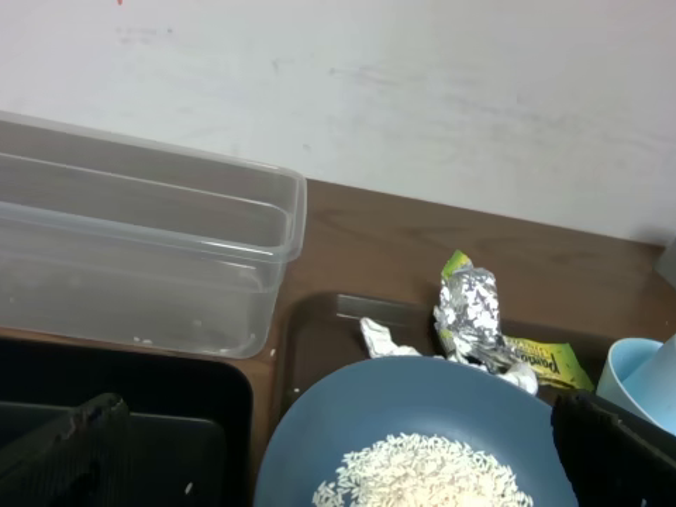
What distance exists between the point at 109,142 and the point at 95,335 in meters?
0.150

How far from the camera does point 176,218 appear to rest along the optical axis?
0.383 meters

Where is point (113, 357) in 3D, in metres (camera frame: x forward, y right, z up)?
(0.246, -0.121, -0.056)

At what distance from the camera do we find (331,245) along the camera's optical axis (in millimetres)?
488

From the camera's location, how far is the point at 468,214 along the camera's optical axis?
25.23 inches

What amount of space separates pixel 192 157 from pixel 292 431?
0.747 feet

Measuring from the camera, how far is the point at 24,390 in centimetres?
25.3

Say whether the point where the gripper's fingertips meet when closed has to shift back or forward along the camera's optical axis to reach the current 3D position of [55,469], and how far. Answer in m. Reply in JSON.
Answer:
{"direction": "back", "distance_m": 0.019}

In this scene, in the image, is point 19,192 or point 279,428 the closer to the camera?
point 279,428

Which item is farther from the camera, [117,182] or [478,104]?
[478,104]

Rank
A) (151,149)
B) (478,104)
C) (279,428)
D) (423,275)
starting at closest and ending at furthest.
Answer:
1. (279,428)
2. (151,149)
3. (423,275)
4. (478,104)

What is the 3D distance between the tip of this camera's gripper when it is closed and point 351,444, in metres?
0.195

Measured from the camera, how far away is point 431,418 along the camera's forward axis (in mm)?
292

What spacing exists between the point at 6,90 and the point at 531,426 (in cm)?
64.8

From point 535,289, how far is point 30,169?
0.496 metres

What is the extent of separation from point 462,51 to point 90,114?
45.8 centimetres

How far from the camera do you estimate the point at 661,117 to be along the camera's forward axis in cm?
59.9

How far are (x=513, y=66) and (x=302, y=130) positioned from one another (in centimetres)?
27.1

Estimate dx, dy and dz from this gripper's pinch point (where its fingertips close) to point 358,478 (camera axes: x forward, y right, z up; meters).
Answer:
(0.164, 0.012, -0.094)

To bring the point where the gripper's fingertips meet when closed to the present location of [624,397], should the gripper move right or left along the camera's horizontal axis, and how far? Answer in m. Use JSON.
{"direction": "right", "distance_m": 0.192}

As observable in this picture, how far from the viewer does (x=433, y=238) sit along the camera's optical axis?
0.554 meters

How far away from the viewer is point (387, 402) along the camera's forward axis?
0.285m

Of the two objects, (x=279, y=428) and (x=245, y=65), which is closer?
(x=279, y=428)

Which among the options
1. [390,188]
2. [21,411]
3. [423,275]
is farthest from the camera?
[390,188]

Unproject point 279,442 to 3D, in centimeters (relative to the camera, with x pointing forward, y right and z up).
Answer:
(22.5, -2.9, -9.3)

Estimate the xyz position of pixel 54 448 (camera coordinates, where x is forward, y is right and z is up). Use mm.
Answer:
(76, -48, -33)

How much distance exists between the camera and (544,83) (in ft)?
1.864
